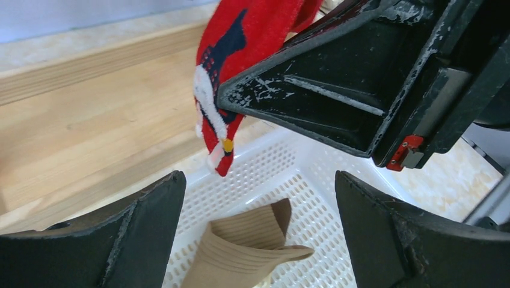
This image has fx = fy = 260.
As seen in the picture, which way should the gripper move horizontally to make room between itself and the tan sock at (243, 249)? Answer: Right.
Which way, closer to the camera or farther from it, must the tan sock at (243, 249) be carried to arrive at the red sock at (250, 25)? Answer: Closer.
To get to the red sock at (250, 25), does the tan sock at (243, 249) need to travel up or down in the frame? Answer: Up.
